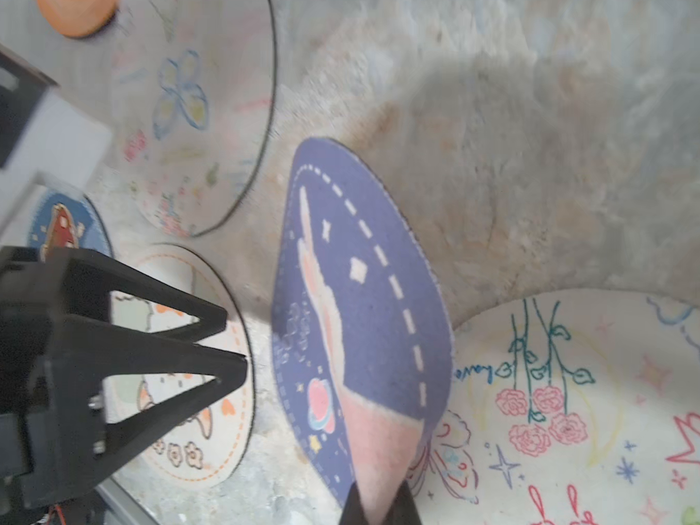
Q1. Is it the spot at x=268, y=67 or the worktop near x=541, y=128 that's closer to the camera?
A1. the worktop near x=541, y=128

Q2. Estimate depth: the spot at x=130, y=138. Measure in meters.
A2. ~0.300 meters

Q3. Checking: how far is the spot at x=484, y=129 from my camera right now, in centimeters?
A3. ~15.3 centimeters

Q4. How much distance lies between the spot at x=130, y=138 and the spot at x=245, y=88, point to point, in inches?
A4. ~5.1 inches

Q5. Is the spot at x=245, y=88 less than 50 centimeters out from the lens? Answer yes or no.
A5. yes

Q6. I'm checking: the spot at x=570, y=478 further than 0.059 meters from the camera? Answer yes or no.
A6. yes

